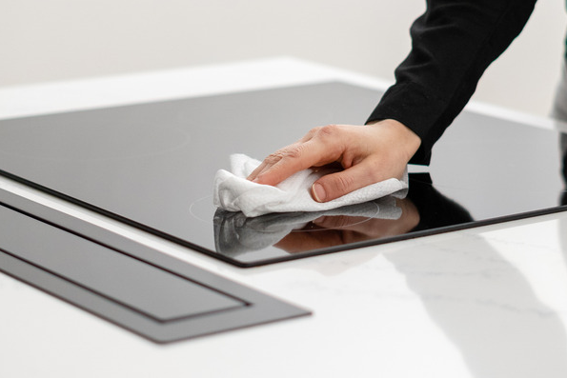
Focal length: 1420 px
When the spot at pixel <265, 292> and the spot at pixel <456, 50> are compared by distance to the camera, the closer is the spot at pixel <265, 292>.
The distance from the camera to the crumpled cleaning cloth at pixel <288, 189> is 125.5 centimetres.
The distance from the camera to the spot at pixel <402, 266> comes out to 112.3 centimetres.
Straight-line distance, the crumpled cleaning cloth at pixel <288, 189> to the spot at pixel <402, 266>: 17.0 centimetres.
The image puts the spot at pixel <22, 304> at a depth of 104.3 centimetres.
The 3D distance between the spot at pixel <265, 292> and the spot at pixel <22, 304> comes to 18.0 centimetres.
